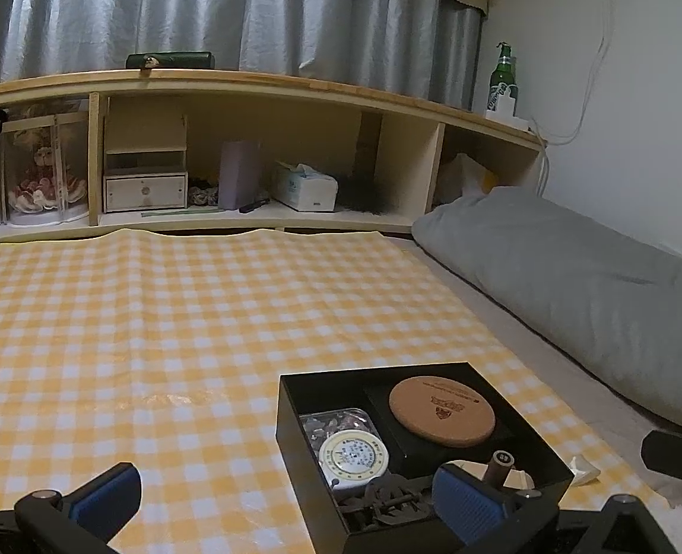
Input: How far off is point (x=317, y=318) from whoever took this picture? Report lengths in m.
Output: I'd say 0.581 meters.
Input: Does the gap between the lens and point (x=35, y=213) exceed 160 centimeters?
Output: no
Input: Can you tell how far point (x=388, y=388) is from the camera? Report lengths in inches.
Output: I'd estimate 15.4 inches.
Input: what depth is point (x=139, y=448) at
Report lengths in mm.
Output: 326 millimeters from the camera.
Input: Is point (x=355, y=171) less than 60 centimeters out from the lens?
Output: no
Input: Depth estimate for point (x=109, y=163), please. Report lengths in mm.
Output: Close to 784 millimeters.
